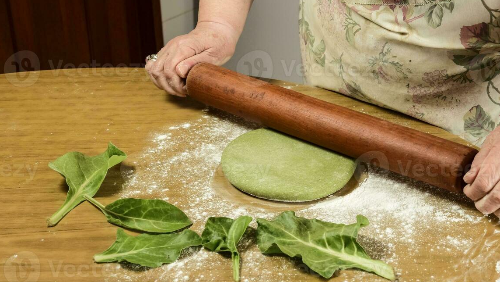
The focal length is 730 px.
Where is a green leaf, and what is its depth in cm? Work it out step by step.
Location: (319, 244)
Edge pixels: (257, 227), (393, 269)
Size in the image = sqrt((393 - 257)^2 + (269 - 227)^2) = 142 px
Actual size: about 15.3 cm
Distance from the camera = focal length * actual size / size in the image = 730 * 15.3 / 142 = 78.7 cm
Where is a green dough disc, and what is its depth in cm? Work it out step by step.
Location: (284, 167)
Edge pixels: (222, 159), (350, 176)
Size in the image = sqrt((350 - 222)^2 + (176 - 159)^2) = 129 px
Actual size: about 16.7 cm
Distance from the camera = focal length * actual size / size in the image = 730 * 16.7 / 129 = 94.5 cm
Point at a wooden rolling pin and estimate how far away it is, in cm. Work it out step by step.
Location: (333, 125)
Edge pixels: (186, 79), (466, 169)
Size in the image = sqrt((466 - 186)^2 + (169 - 79)^2) = 294 px
Actual size: about 38.1 cm
Distance from the camera = focal length * actual size / size in the image = 730 * 38.1 / 294 = 94.6 cm
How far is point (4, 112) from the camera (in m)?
1.055
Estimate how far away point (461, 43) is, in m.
1.001
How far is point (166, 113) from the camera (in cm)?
107.9
